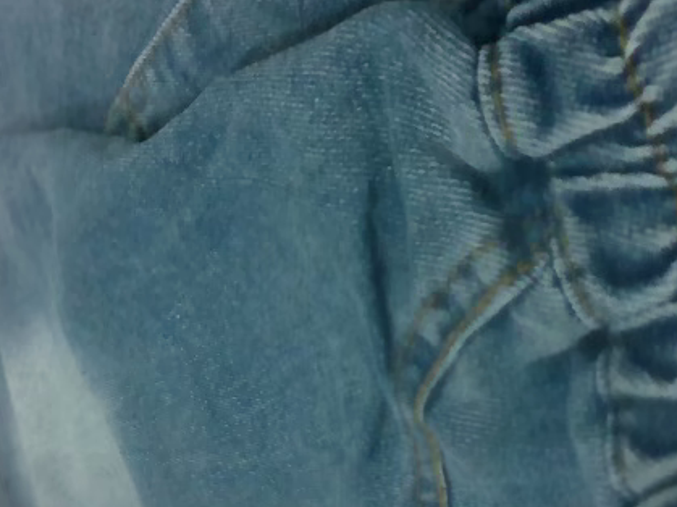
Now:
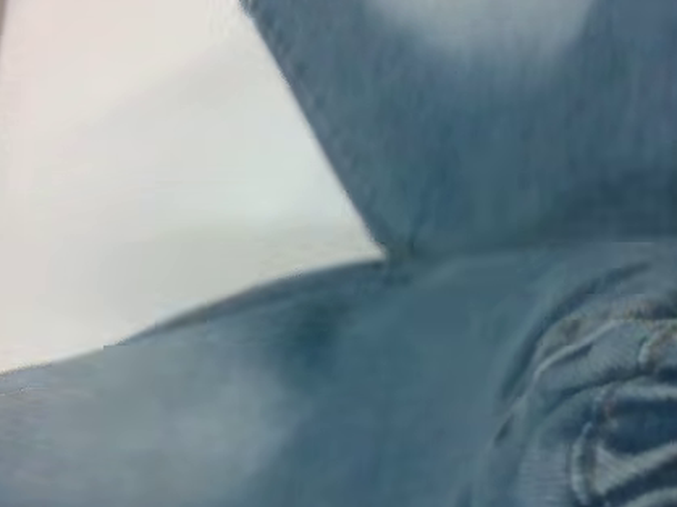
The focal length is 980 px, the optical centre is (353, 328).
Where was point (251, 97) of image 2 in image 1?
out of view
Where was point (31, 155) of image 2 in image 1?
out of view
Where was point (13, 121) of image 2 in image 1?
out of view
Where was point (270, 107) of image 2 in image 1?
out of view
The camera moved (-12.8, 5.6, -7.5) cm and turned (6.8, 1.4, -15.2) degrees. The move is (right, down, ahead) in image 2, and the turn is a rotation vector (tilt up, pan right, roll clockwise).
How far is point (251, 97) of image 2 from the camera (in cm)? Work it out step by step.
Match in image 1: out of view, so can't triangulate
Depth by eye: about 52.8 cm
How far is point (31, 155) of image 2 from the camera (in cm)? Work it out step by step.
Match in image 1: out of view, so can't triangulate
Depth by eye: about 79.6 cm
